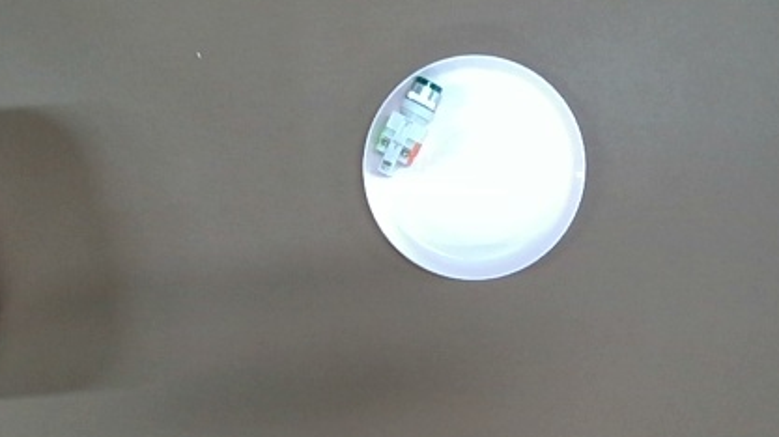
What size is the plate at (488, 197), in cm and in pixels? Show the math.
Physical size ≈ 18.4 cm
Opposite edges: (474, 56), (474, 279)
Apparent size = 279 − 56 = 223 px
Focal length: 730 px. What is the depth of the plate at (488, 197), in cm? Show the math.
Depth = focal length × physical size ÷ apparent size = 730 × 18.4 ÷ 223 = 60.2 cm
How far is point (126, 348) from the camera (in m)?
0.66
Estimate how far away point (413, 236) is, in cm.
62.1
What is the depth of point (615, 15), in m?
0.59
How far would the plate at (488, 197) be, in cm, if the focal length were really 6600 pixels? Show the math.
Depth = focal length × physical size ÷ apparent size = 6600 × 18.4 ÷ 223 = 544.6 cm
